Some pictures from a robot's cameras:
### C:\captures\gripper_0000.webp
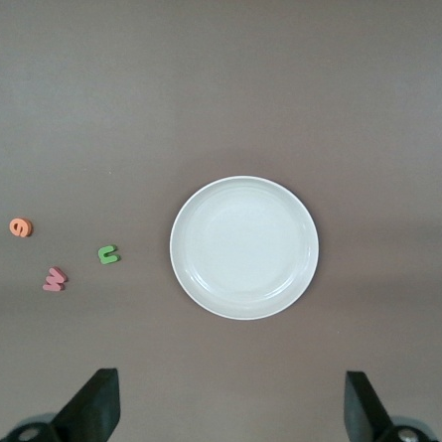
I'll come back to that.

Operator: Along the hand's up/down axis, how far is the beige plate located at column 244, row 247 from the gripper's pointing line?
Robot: up 0.6 centimetres
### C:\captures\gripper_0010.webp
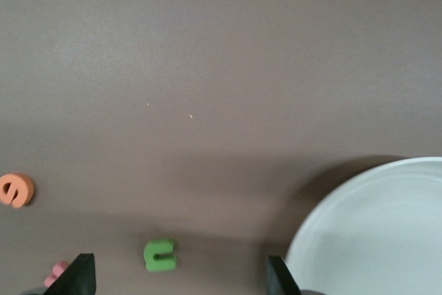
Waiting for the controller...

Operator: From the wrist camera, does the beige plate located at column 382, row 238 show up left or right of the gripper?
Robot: right
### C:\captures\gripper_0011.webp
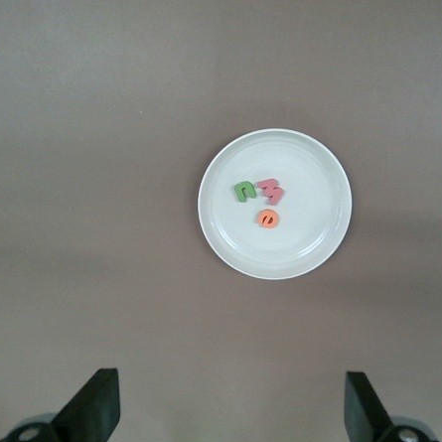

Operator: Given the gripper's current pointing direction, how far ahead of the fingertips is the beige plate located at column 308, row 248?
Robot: roughly 36.3 centimetres
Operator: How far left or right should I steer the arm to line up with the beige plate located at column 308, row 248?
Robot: right 7.9 centimetres
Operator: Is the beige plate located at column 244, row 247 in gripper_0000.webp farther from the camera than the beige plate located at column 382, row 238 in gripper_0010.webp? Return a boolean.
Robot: true
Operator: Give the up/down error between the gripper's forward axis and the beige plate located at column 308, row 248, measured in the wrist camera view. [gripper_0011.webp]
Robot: up 0.6 centimetres
